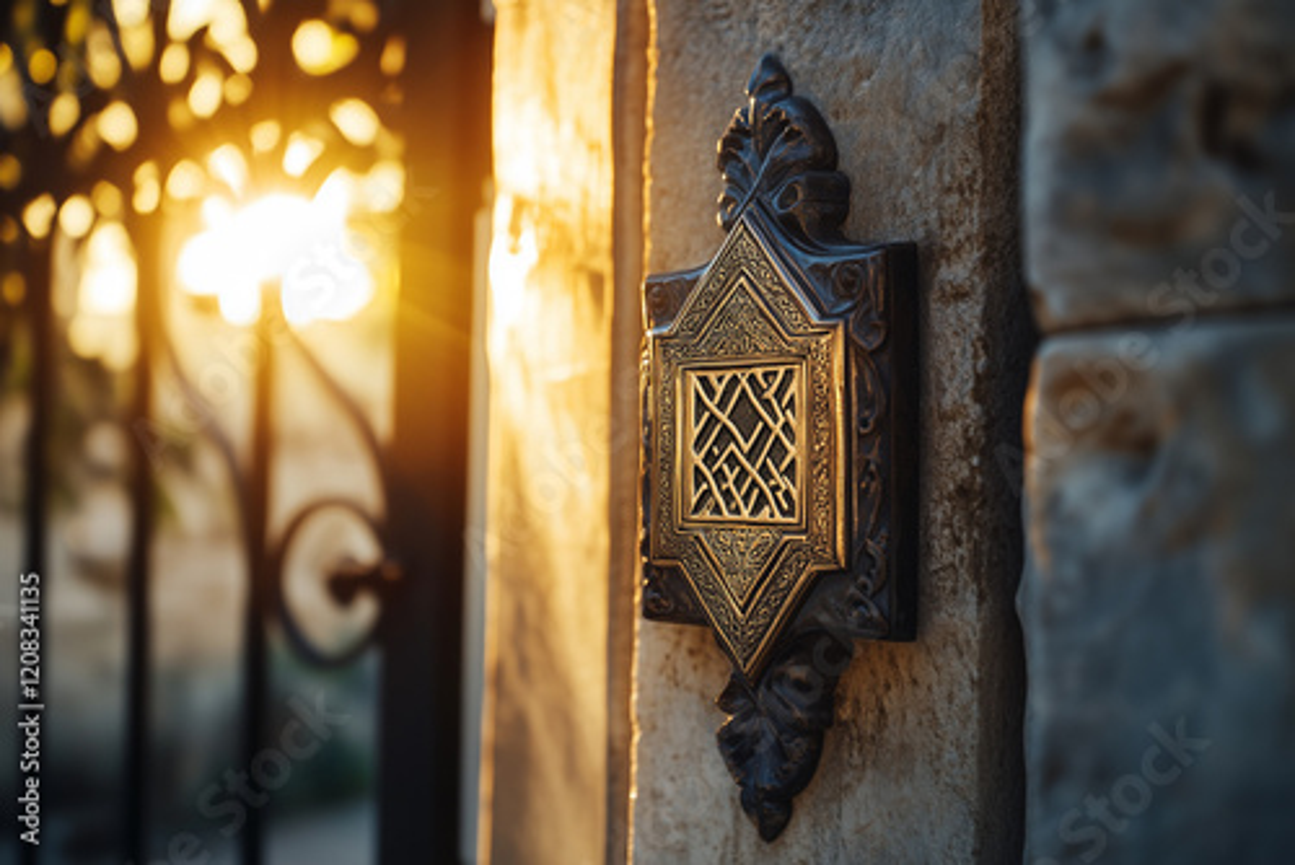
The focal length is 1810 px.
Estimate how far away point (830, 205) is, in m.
0.47
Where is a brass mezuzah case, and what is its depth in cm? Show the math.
Pixel: (783, 446)
Edges: (775, 835), (783, 73)
Apparent size = √((783 − 775)² + (835 − 73)²) = 762 px
Actual size ≈ 20.0 cm
Distance = focal length × actual size ÷ apparent size = 1810 × 20.0 ÷ 762 = 47.5 cm
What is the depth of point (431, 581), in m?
0.69
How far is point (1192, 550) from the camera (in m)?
0.38
